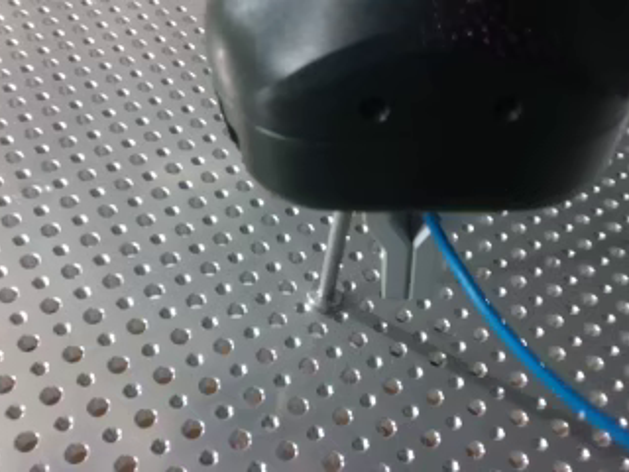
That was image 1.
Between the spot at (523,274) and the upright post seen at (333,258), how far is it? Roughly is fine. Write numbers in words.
twelve centimetres
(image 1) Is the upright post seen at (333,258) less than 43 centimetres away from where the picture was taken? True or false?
true
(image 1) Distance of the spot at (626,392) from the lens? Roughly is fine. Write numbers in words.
twenty-eight centimetres
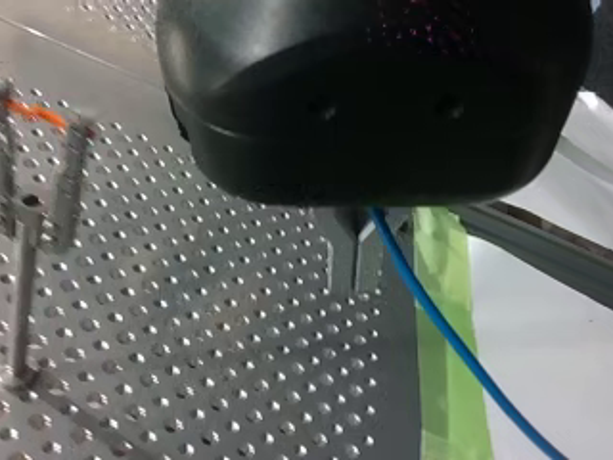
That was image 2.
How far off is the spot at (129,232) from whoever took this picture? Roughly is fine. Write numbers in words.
thirty-eight centimetres
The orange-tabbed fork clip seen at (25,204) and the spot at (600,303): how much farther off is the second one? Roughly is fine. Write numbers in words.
thirty-three centimetres
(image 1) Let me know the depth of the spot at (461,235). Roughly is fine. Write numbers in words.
thirty-four centimetres
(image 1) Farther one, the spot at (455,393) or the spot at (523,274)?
the spot at (523,274)
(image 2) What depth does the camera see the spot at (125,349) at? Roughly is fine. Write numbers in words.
thirty-two centimetres
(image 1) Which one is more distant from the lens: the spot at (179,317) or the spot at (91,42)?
the spot at (91,42)
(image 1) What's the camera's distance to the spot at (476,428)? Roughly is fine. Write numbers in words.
twenty-six centimetres
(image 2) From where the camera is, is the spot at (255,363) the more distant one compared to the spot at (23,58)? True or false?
false
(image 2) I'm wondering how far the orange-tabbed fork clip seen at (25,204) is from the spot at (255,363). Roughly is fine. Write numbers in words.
eighteen centimetres
